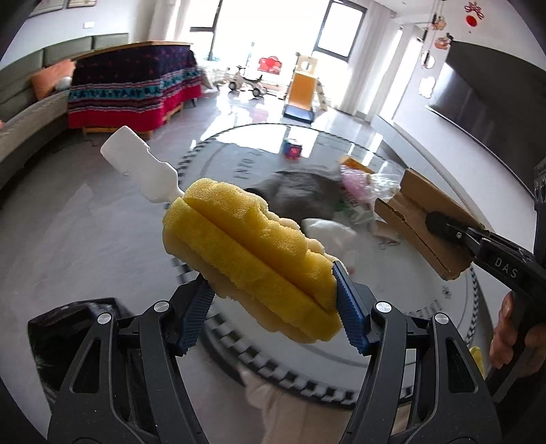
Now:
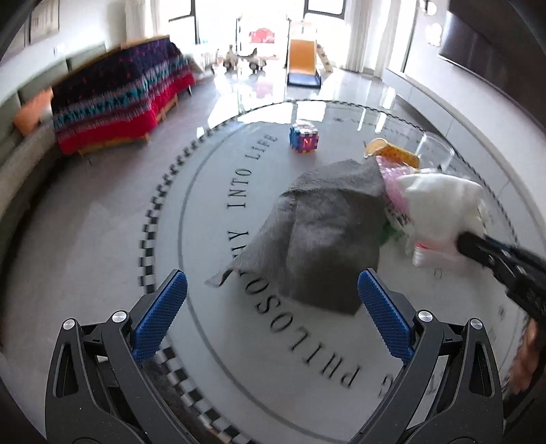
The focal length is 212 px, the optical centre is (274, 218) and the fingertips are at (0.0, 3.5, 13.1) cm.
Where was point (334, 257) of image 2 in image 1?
[305, 204]
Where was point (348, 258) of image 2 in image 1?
[313, 207]
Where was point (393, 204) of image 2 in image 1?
[348, 191]
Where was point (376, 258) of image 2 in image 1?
[332, 215]
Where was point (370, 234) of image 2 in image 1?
[328, 200]
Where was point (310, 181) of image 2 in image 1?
[293, 168]
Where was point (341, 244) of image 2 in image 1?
[310, 198]
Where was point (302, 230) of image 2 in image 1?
[285, 189]
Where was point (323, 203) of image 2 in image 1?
[300, 179]
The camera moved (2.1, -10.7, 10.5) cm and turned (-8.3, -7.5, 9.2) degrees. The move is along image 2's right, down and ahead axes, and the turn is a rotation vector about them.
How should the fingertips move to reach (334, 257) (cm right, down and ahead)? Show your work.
Same point in image 1: (305, 204)
Lens distortion: small
With the camera's turn undone = (305, 204) rotated by (8.3, 7.5, -9.2) degrees = (330, 165)
Shift in y = 165 - 257 = -92 px
Pixels from centre = 165 - 218 = -53 px
Depth = (focal length · move down - pixels from centre · move ahead) / shift = (212 · (-10.7) - (-53) · 10.5) / (-92) = (-2268.4 - (-556.5)) / (-92) = -1711.9 / (-92) = 18.6 cm
Right of the camera ≈ 5.5 cm
Down from the camera ≈ 3.6 cm
Offset = (right, down, depth) - fingertips = (5.5, 3.6, 18.6) - (0.0, 3.5, 13.1) = (5.5, 0.1, 5.5) cm
Between the fingers? no
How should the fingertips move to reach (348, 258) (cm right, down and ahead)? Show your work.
Same point in image 1: (313, 207)
Lens distortion: small
With the camera's turn undone = (313, 207) rotated by (8.3, 7.5, -9.2) degrees = (339, 166)
Shift in y = 166 - 258 = -92 px
Pixels from centre = 166 - 218 = -52 px
Depth = (focal length · move down - pixels from centre · move ahead) / shift = (212 · (-10.7) - (-52) · 10.5) / (-92) = (-2268.4 - (-546)) / (-92) = -1722.4 / (-92) = 18.7 cm
Right of the camera ≈ 7.0 cm
Down from the camera ≈ 3.7 cm
Offset = (right, down, depth) - fingertips = (7.0, 3.7, 18.7) - (0.0, 3.5, 13.1) = (7.0, 0.2, 5.6) cm
Between the fingers? no
